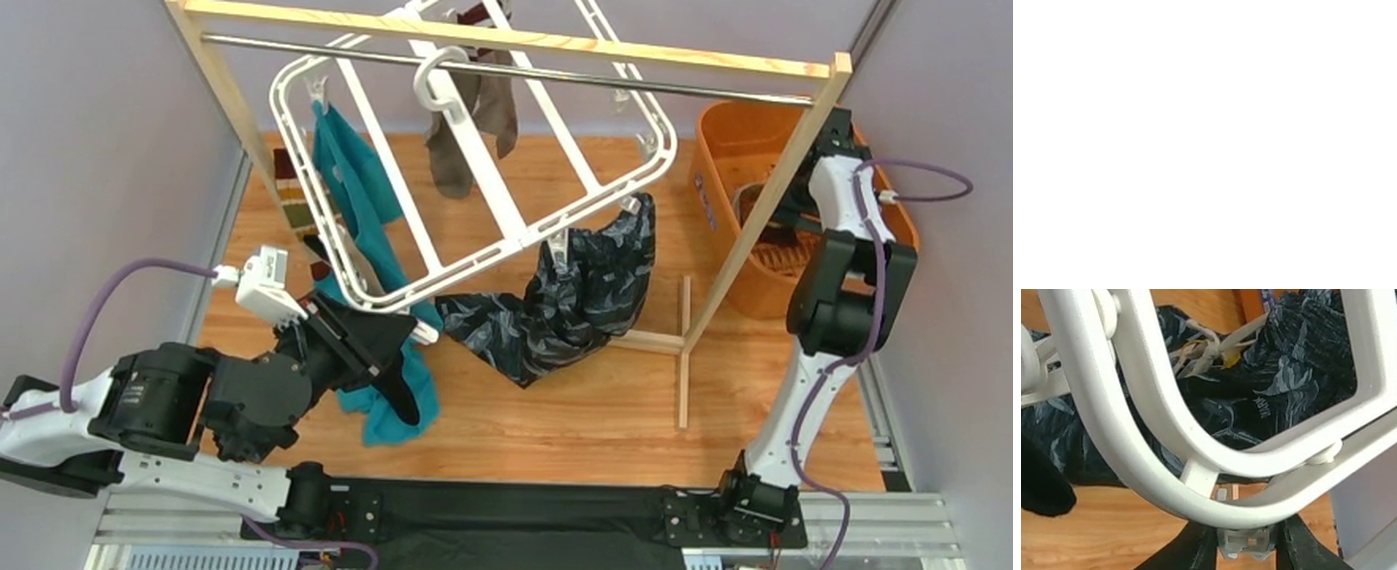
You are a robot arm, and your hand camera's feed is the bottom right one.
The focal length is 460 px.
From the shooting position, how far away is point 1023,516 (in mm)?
464

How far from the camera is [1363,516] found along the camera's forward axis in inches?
33.84

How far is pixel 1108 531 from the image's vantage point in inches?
20.55

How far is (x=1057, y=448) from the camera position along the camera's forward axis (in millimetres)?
477

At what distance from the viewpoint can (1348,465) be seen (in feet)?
0.43

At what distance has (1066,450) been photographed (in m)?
0.48

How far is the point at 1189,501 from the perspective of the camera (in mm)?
100

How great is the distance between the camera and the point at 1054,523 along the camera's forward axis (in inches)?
19.02

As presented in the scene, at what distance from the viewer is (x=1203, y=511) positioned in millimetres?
102
